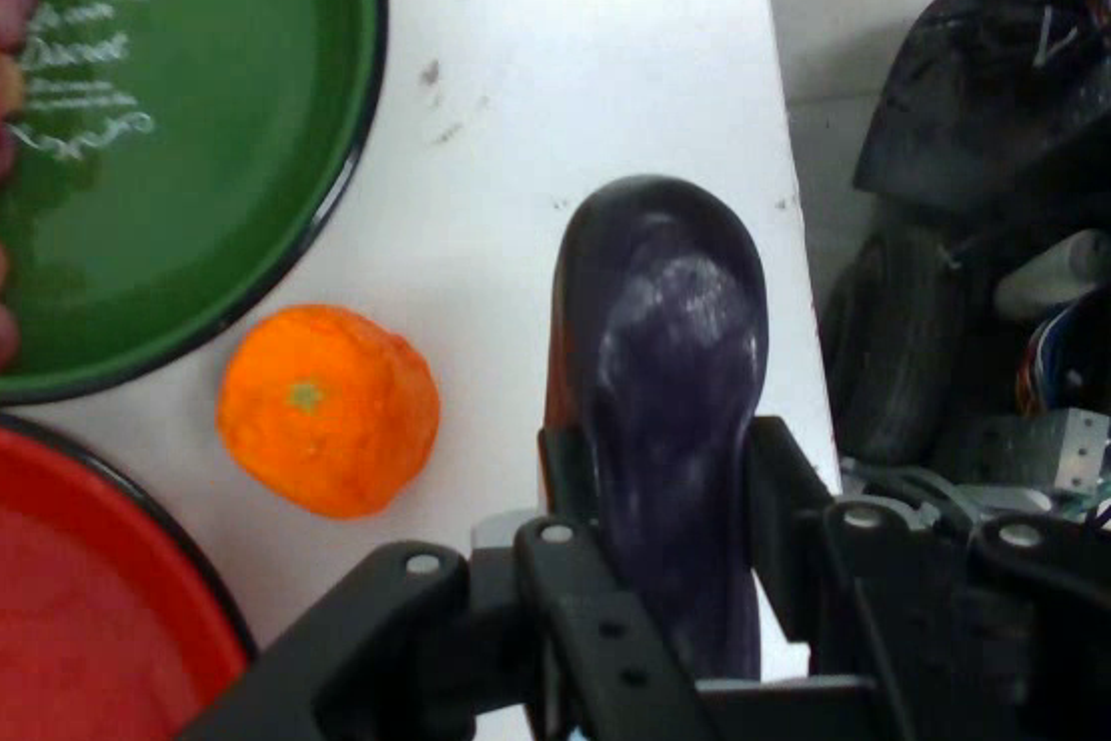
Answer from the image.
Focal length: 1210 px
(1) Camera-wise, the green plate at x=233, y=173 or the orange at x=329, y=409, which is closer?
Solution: The orange
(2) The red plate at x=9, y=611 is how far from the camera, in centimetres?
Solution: About 36.5cm
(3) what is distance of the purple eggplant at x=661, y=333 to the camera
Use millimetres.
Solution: About 193mm
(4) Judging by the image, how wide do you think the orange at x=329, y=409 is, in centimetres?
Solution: About 6.4cm
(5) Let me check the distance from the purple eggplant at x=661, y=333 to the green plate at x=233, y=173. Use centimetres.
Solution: About 21.7cm
